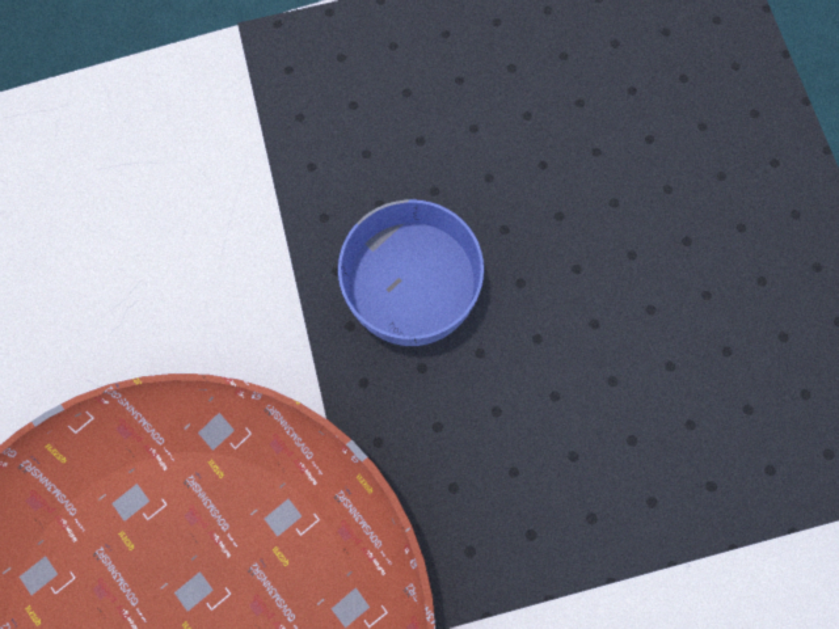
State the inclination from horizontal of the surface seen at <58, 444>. Approx. 35°.
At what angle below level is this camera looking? Approx. 77°.
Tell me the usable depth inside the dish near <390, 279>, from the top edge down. Approx. 2.5 centimeters.
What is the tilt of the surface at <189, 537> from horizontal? Approx. 0°.
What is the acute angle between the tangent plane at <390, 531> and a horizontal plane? Approx. 40°.
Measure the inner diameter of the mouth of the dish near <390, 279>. Approx. 6.7 centimeters.
